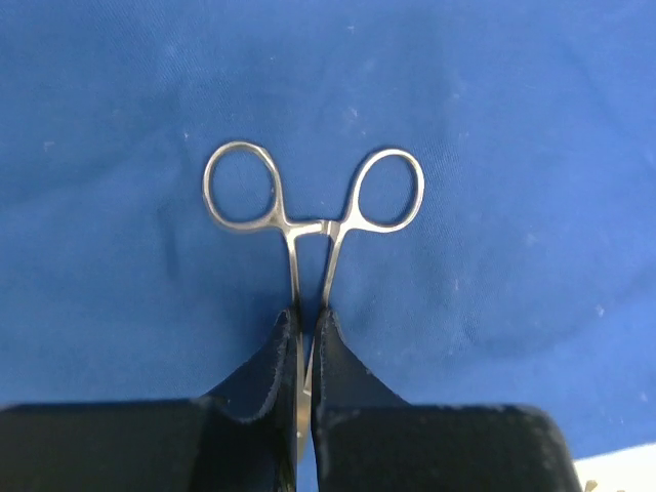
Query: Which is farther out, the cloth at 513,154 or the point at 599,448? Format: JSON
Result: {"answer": "point at 599,448"}
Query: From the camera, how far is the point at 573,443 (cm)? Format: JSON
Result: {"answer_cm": 20}
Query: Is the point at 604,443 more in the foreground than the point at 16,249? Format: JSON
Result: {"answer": false}
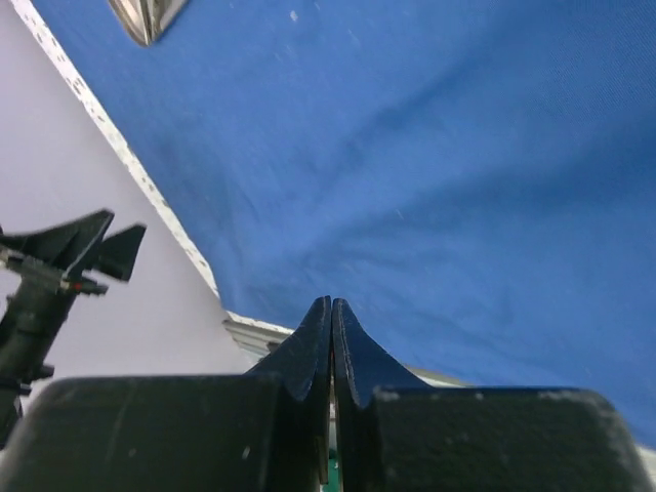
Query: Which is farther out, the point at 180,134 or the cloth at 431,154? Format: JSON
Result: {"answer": "point at 180,134"}
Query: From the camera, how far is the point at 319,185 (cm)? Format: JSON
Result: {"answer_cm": 35}
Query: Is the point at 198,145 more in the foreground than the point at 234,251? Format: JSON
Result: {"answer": true}
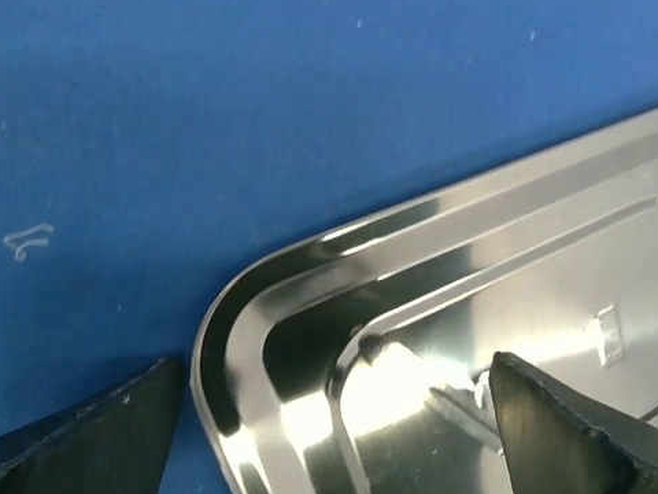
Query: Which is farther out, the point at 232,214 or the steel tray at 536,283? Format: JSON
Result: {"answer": "steel tray at 536,283"}
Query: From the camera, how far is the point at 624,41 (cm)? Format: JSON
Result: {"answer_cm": 19}
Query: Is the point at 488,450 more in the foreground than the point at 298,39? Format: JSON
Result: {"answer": false}
